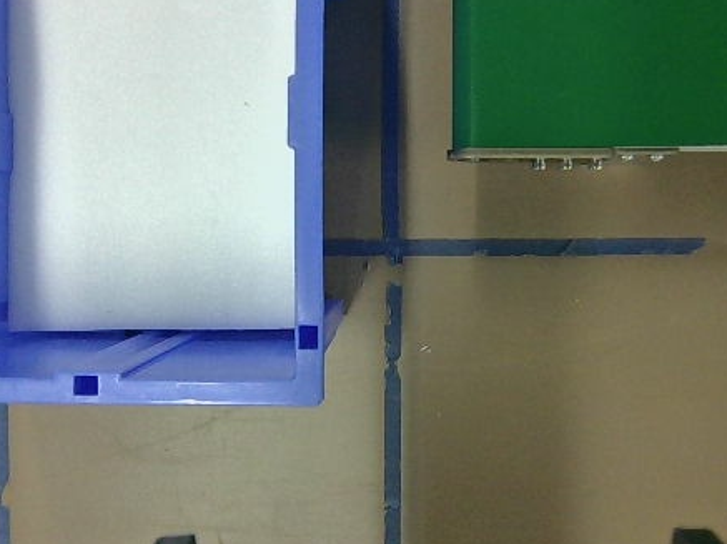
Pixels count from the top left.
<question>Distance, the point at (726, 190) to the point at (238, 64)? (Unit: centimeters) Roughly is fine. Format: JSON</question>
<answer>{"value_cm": 29}</answer>
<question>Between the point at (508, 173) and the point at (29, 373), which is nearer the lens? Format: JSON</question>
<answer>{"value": "point at (29, 373)"}</answer>
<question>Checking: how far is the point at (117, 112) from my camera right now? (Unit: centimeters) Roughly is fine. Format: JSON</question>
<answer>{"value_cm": 43}</answer>
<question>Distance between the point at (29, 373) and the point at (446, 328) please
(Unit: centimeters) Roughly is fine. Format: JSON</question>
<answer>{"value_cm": 23}</answer>
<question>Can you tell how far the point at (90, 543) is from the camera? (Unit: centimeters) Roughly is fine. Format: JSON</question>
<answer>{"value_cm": 47}</answer>
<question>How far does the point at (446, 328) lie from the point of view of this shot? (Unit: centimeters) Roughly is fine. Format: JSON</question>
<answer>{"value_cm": 46}</answer>
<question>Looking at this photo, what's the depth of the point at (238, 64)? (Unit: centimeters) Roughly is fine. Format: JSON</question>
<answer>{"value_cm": 42}</answer>
